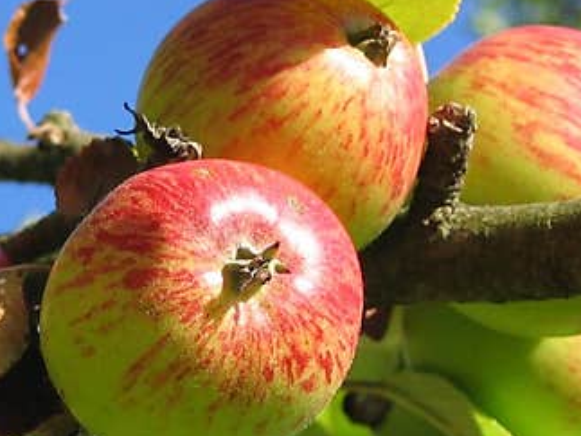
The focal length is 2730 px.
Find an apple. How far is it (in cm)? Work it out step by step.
Location: (202, 314)
Opposite edges: (54, 386), (349, 238)
Apparent span = √((349 − 54)² + (386 − 238)²) = 330 px
Physical span ≈ 6.4 cm
Distance from the camera = focal length × physical span / apparent span = 2730 × 6.4 / 330 = 52.9 cm
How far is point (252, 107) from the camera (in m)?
0.57
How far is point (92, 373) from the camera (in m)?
0.53
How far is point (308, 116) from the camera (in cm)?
56.5
